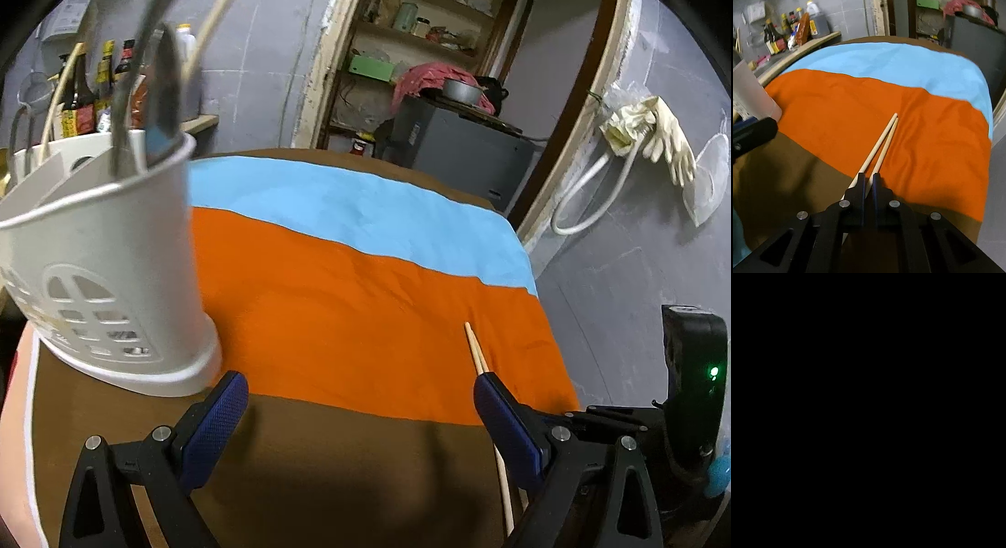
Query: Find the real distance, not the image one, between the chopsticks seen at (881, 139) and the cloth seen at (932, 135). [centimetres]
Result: 6.5 centimeters
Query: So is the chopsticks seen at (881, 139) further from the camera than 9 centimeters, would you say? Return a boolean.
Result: true
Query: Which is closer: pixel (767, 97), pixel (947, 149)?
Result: pixel (947, 149)
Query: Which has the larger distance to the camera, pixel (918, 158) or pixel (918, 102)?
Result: pixel (918, 102)
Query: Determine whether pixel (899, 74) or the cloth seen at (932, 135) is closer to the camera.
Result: the cloth seen at (932, 135)
